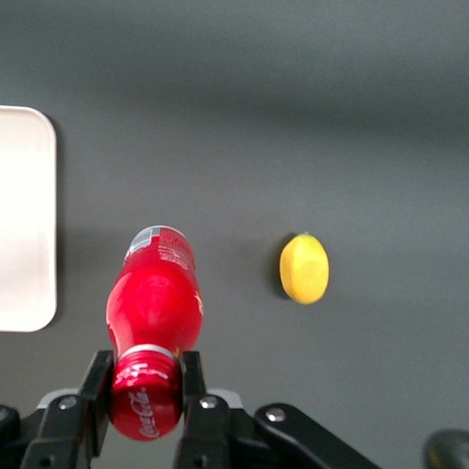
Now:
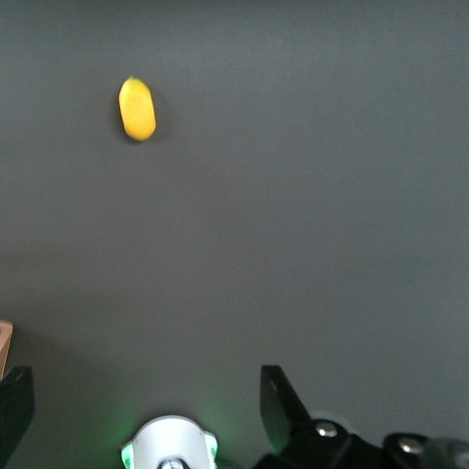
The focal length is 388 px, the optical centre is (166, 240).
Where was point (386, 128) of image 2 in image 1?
out of view
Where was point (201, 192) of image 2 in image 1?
[346, 361]
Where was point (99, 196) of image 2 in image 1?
[232, 351]
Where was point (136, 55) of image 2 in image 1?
[309, 206]
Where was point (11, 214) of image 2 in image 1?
hidden
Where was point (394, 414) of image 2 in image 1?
out of view
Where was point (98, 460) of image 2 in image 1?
out of view
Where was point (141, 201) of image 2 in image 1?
[278, 362]
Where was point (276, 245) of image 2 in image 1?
[415, 427]
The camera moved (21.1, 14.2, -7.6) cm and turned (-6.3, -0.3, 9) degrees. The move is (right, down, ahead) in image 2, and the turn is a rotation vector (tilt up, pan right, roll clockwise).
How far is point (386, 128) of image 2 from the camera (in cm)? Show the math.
Same point in image 1: out of view, so can't triangulate
Depth by eye ≈ 61.0 cm
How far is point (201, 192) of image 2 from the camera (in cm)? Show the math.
Same point in image 1: (346, 361)
Lens distortion: small
Corrected for the turn = (346, 361) rotated by (6.3, 0.3, -9) degrees = (357, 287)
Shift in x = 357 - 201 = 156 px
Pixels from centre = 357 - 166 = 191 px
Depth = (focal length · move right - pixels from centre · move ahead) / shift = (388 · 21.1 - 191 · (-7.6)) / 156 = (8186.8 - (-1451.6)) / 156 = 9638.4 / 156 = 61.8 cm
